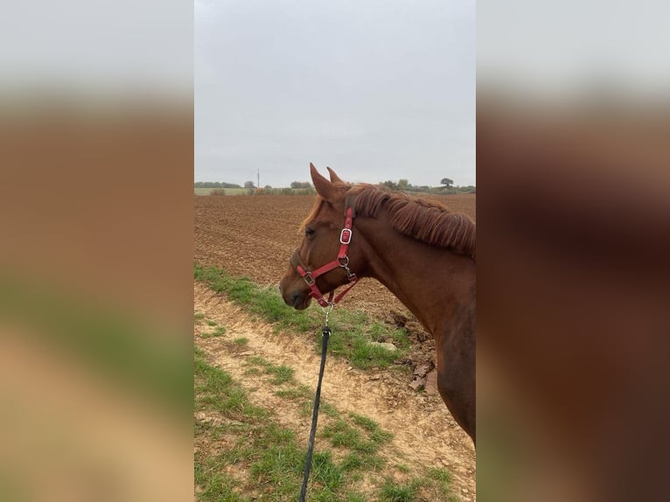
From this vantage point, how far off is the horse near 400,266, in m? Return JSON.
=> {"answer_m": 1.83}
